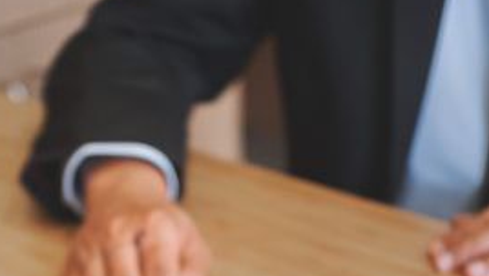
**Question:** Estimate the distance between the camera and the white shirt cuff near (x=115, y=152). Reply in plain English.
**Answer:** The white shirt cuff near (x=115, y=152) sits about 126 cm away.

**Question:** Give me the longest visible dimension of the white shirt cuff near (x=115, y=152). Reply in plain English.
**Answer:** That's around 7 cm.

